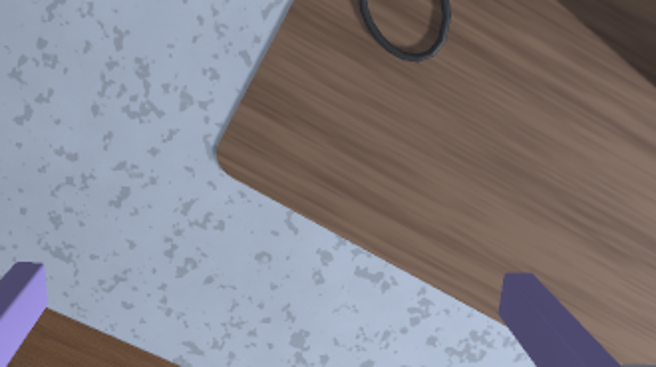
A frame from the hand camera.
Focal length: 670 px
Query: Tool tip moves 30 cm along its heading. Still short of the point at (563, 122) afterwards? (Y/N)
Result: N
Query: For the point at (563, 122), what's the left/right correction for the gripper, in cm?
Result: To be in line with the point at (563, 122), the fingertips should slide 17.2 cm to the right.
